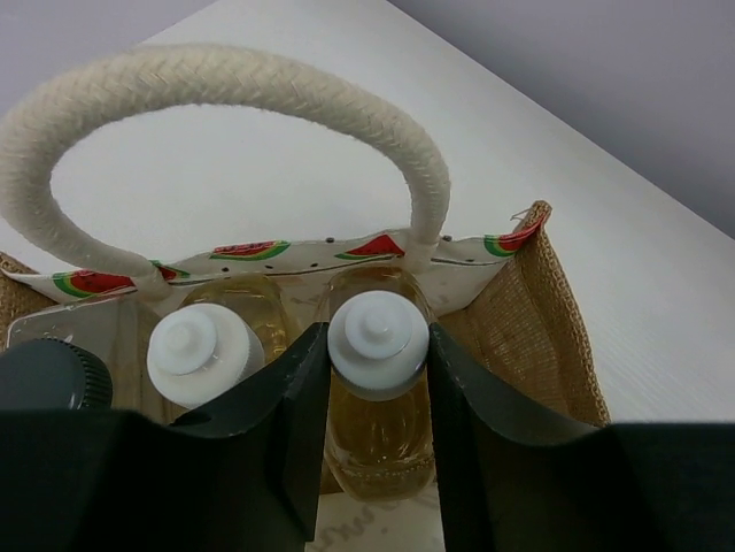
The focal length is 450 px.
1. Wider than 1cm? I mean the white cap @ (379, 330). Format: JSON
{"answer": true}
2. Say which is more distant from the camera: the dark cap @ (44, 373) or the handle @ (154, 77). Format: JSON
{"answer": "dark cap"}
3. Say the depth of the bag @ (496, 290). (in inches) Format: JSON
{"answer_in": 9.1}
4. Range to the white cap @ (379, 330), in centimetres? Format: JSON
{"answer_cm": 12.1}
